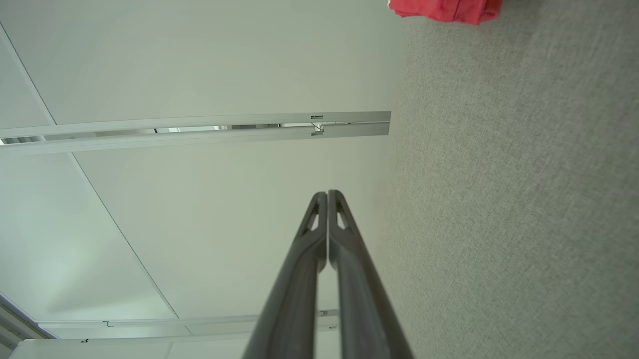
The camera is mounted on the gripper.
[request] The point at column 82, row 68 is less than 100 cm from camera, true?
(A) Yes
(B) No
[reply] (A) Yes
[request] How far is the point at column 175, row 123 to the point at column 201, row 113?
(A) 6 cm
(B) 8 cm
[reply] (B) 8 cm
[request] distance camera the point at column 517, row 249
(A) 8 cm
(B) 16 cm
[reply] (B) 16 cm
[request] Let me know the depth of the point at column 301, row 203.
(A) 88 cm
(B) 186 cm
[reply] (A) 88 cm
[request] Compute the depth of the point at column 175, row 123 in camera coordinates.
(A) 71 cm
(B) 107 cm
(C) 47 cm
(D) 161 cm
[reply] (A) 71 cm
